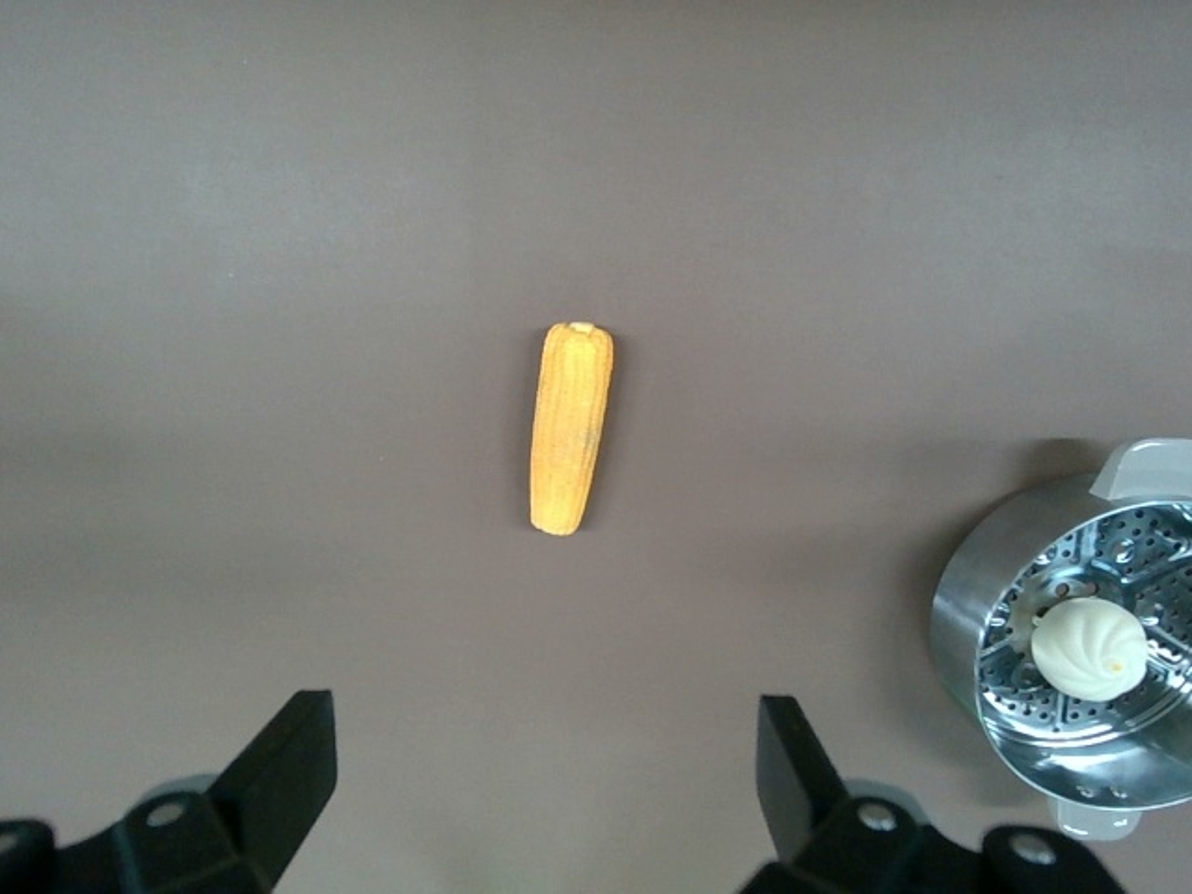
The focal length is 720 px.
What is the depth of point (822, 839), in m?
0.101
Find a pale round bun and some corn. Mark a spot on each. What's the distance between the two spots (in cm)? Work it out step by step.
Pale round bun: pixel (1090, 643), depth ~ 54.0 cm
Corn: pixel (572, 429), depth ~ 50.5 cm
Difference in the image plane ~ 42.2 cm
Depth difference = 54.0 - 50.5 = 3.5 cm
Straight-line distance = sqrt(difference in the image plane**2 + depth difference**2) = sqrt(42.2**2 + 3.5**2) = 42.3 cm
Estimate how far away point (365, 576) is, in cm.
58.0
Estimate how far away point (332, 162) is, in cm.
51.1
